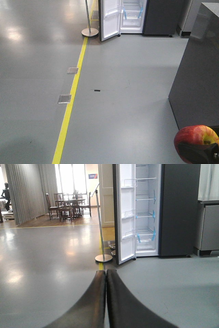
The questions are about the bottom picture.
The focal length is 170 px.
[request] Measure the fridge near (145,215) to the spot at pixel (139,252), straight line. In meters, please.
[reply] 0.68 m.
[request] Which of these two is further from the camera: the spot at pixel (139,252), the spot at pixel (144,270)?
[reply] The spot at pixel (139,252).
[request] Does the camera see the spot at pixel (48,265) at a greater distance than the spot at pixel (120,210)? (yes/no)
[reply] Yes.
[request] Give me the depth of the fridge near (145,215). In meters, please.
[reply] 2.81 m.
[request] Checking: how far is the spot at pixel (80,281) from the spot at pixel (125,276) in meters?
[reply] 0.53 m.
